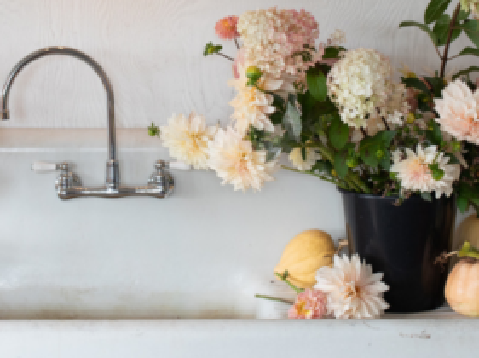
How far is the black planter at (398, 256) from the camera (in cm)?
174.0
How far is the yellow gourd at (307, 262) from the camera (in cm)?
189.2
